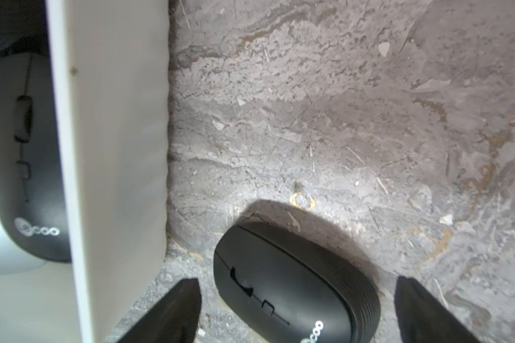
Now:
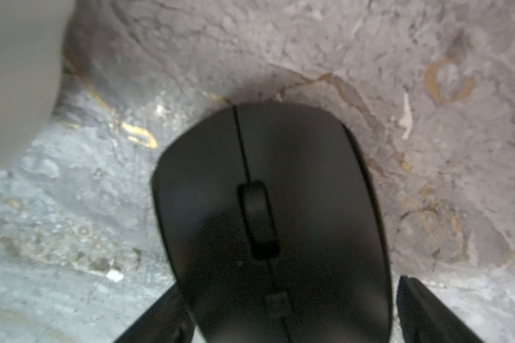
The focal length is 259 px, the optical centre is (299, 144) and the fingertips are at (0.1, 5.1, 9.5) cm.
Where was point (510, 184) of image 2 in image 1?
[372, 241]
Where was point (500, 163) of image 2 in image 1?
[357, 231]
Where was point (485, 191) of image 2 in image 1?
[360, 249]
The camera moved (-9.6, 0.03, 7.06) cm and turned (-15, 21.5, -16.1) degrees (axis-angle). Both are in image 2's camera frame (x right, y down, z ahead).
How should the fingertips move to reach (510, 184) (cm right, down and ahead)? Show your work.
Match in image 1: (372, 241)
Lens distortion: small
Corrected for the turn = (372, 241) rotated by (15, -21.5, 16.1) degrees = (254, 170)
Parallax in x = 254 - 510 = -256 px
Pixels from centre = 254 - 299 = -45 px
Depth = (focal length · move right - pixels from centre · move ahead) / parallax = (259 · (-9.6) - (-45) · 7.06) / (-256) = (-2486.4 - (-317.7)) / (-256) = -2168.7 / (-256) = 8.5 cm
Right of the camera = (x - centre x) · depth / focal length = (510 - 299) · 8.5 / 259 = 6.9 cm
Down from the camera = (y - centre y) · depth / focal length = (184 - 144) · 8.5 / 259 = 1.3 cm
From the fingertips = (right, down, depth) - fingertips = (6.9, 1.3, 8.5) - (0.1, 5.1, 9.5) = (6.8, -3.8, -1.0) cm
Is that point where the fingertips would close? no
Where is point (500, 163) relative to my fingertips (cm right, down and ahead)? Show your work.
Match in image 1: (357, 231)
Lens distortion: small
Corrected for the turn = (357, 231) rotated by (15, -21.5, 16.1) degrees = (243, 159)
Parallax in x = 243 - 500 = -257 px
Pixels from centre = 243 - 299 = -56 px
Depth = (focal length · move right - pixels from centre · move ahead) / parallax = (259 · (-9.6) - (-56) · 7.06) / (-257) = (-2486.4 - (-395.36)) / (-257) = -2091.04 / (-257) = 8.1 cm
Right of the camera = (x - centre x) · depth / focal length = (500 - 299) · 8.1 / 259 = 6.3 cm
Down from the camera = (y - centre y) · depth / focal length = (163 - 144) · 8.1 / 259 = 0.6 cm
From the fingertips = (right, down, depth) - fingertips = (6.3, 0.6, 8.1) - (0.1, 5.1, 9.5) = (6.2, -4.5, -1.4) cm
Is that point where the fingertips would close? no
